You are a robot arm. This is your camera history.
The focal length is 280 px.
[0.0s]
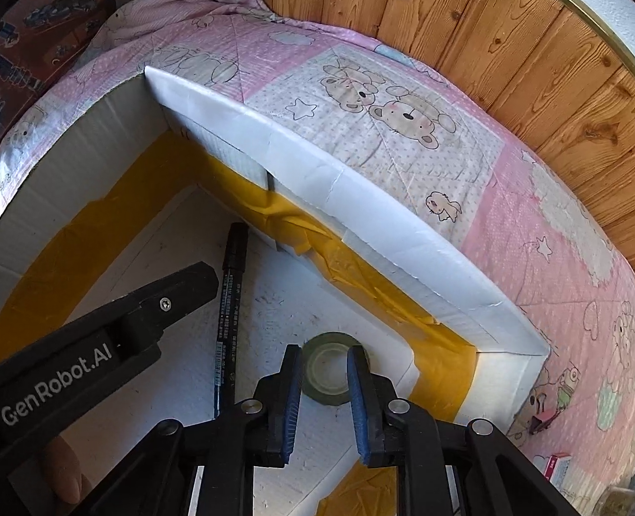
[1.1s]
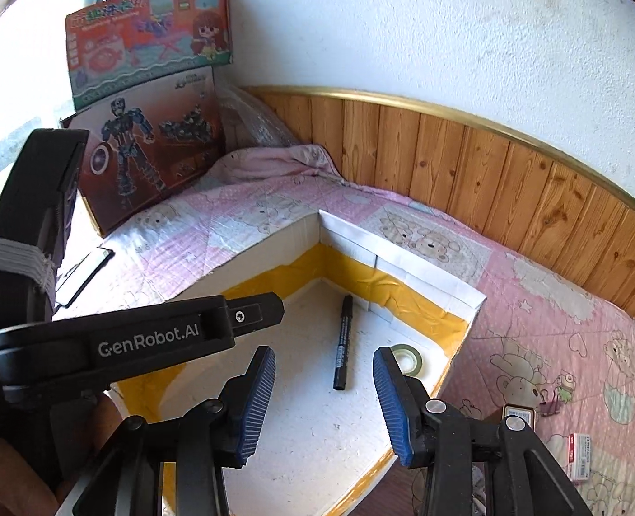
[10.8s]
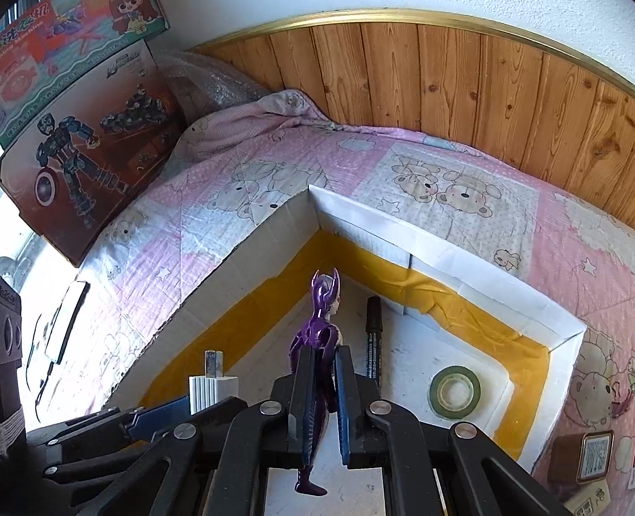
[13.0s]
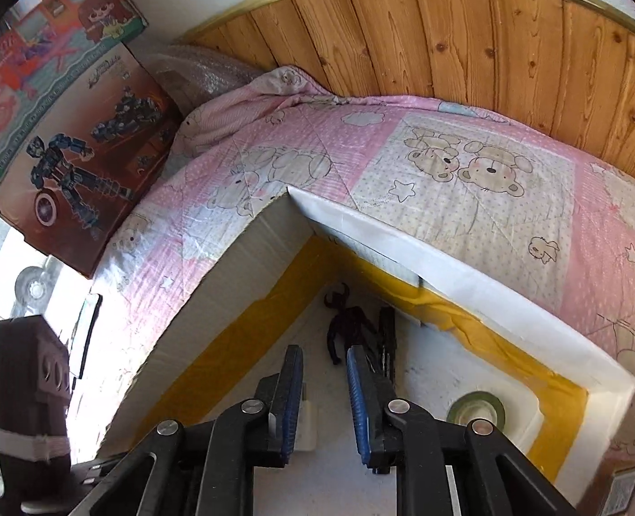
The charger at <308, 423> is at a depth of 19.2 centimetres.
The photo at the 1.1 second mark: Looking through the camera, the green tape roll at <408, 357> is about 30.2 centimetres away.
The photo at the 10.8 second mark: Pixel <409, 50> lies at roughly 31.5 centimetres from the camera.
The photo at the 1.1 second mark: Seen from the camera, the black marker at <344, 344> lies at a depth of 31.6 centimetres.
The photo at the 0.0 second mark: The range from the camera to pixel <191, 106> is 10.1 centimetres.
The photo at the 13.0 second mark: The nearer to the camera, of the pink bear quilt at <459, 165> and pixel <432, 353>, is pixel <432, 353>.
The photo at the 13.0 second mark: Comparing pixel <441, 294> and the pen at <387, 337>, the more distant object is the pen at <387, 337>.
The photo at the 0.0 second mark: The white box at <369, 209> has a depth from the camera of 8.2 centimetres.
